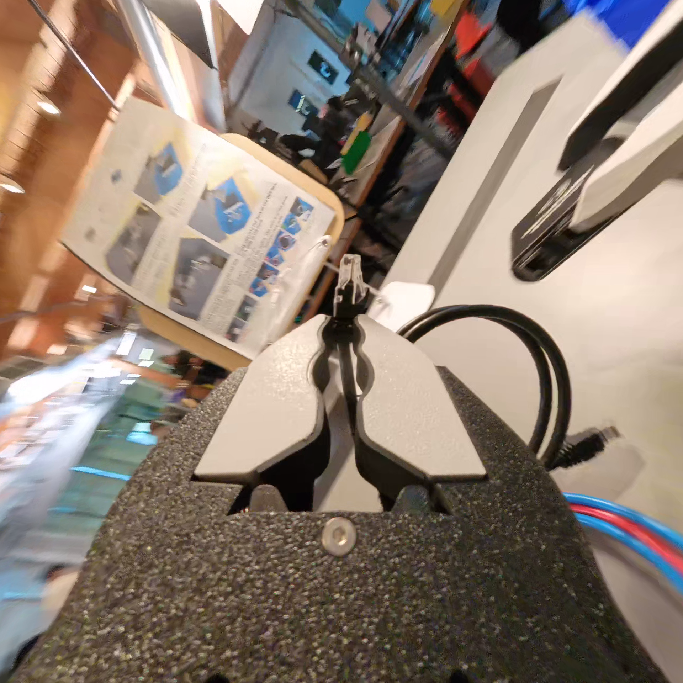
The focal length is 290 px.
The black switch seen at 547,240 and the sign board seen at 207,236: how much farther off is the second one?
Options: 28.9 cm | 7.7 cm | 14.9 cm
28.9 cm
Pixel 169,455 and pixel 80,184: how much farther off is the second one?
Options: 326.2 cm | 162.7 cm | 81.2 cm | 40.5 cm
326.2 cm
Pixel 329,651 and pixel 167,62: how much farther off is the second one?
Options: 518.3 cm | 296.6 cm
296.6 cm
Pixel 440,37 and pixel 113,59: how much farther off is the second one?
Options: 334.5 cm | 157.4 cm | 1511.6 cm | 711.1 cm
157.4 cm
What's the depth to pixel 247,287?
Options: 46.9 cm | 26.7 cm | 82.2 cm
46.9 cm
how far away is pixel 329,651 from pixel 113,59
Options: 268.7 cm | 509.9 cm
509.9 cm
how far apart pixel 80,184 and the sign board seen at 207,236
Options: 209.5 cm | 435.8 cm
435.8 cm
